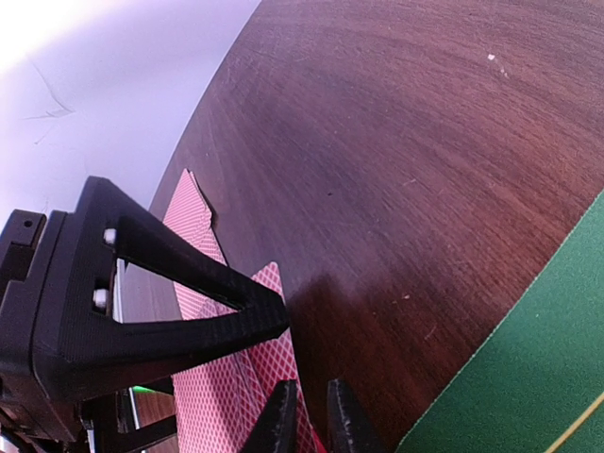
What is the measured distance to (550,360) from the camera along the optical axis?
0.195ft

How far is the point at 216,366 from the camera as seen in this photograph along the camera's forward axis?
125mm

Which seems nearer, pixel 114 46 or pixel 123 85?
pixel 114 46

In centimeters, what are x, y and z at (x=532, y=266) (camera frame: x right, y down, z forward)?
(6.2, 1.1, 7.2)

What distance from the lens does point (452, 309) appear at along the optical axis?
0.087 metres

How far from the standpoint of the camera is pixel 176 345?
70mm

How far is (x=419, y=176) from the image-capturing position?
0.348 ft

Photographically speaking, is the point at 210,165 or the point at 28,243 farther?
the point at 210,165

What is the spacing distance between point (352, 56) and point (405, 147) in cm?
6.8

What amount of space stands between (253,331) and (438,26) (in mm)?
138

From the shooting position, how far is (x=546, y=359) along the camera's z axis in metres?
0.060

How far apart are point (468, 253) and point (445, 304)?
1.7 centimetres

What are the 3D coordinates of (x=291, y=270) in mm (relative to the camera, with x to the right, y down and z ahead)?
(-7, 21, 144)

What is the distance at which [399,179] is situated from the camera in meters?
0.112

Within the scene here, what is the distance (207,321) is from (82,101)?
0.366m

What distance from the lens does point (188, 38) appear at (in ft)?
0.997

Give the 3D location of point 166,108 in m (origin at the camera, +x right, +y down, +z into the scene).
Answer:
(-0.170, -0.141, 0.347)

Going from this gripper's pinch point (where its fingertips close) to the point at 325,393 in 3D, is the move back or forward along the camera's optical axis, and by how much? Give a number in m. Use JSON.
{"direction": "forward", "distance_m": 0.021}

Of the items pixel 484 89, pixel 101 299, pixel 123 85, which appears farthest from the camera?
pixel 123 85

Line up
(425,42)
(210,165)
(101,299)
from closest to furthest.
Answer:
(101,299)
(425,42)
(210,165)

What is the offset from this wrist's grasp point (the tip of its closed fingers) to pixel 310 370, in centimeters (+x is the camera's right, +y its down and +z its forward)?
(0.0, 0.5, 2.9)

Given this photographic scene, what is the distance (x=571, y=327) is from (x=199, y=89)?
395 millimetres

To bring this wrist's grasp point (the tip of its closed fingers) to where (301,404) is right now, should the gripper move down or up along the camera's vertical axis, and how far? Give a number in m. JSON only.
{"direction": "down", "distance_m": 0.020}

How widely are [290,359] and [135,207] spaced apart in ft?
0.278

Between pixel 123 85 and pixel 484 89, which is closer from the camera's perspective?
pixel 484 89

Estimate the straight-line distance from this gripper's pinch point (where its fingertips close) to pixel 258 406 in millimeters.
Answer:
33

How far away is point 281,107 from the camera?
18.5 centimetres
